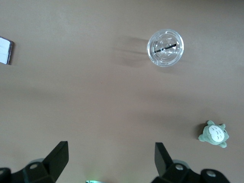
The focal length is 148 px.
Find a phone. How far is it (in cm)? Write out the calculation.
Pixel: (5, 51)
Edges: (6, 39), (6, 64)
Apparent span = 64 - 39 = 25 px
True span ~ 8.7 cm
Distance = focal length * true span / apparent span = 148 * 8.7 / 25 = 51.5 cm
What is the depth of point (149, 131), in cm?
61.3
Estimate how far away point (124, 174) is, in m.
0.67
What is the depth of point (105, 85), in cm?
56.6
